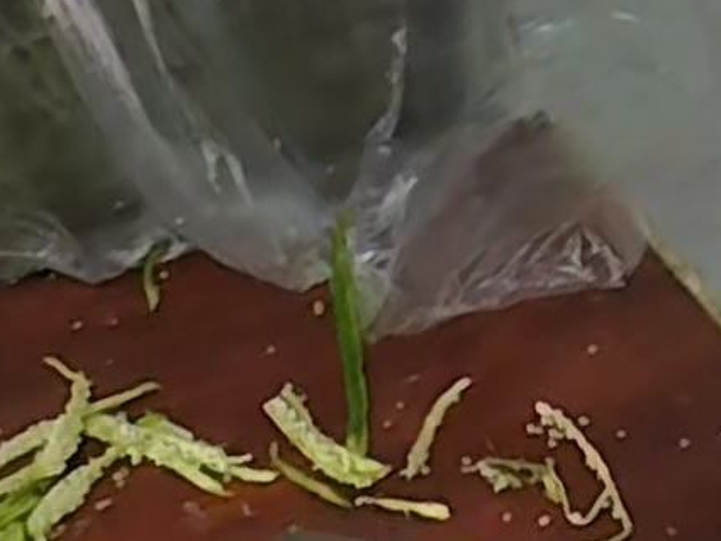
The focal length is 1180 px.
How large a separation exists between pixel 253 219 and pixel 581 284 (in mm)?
170

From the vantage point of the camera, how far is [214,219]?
0.601 metres

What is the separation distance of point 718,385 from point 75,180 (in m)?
0.359

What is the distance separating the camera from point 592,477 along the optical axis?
1.703 ft

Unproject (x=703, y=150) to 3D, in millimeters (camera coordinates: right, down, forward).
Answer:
(202, -71, 703)

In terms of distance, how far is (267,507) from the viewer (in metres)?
0.528

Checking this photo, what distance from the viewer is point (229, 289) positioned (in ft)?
2.150

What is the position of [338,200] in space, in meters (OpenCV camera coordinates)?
(-0.012, -0.039, 0.662)

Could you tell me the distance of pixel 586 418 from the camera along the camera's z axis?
0.546 m

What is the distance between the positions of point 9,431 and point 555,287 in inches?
11.22

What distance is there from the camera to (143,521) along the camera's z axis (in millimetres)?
530

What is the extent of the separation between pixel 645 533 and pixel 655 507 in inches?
0.51

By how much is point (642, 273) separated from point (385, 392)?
0.154 metres

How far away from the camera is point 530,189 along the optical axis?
0.668 meters

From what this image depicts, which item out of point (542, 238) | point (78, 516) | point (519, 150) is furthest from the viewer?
point (519, 150)

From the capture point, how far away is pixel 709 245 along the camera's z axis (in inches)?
25.45

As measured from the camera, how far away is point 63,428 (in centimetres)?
57.8

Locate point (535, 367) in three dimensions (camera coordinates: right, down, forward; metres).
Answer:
(0.086, 0.048, 0.580)

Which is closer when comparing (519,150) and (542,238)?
(542,238)

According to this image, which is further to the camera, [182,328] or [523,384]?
[182,328]

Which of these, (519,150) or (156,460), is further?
(519,150)

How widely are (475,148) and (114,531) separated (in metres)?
0.311

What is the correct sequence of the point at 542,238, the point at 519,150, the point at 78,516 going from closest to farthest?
the point at 78,516
the point at 542,238
the point at 519,150
